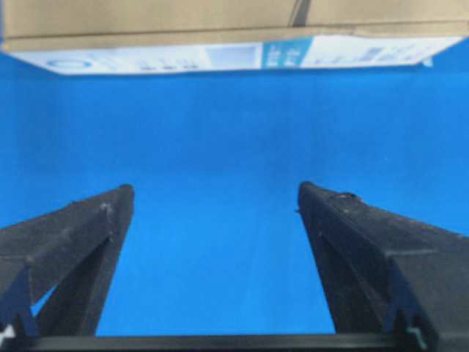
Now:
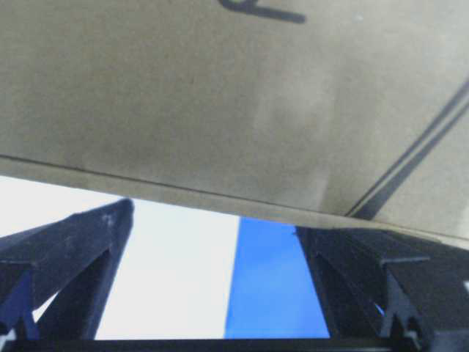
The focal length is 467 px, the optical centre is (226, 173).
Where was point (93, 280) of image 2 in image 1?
on the gripper
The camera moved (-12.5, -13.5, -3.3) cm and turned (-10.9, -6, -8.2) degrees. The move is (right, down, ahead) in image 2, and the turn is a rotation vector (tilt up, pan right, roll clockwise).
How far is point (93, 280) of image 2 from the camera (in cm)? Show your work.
Same point in image 1: it moves with the camera, so can't triangulate
Depth by eye ≈ 13.3 cm
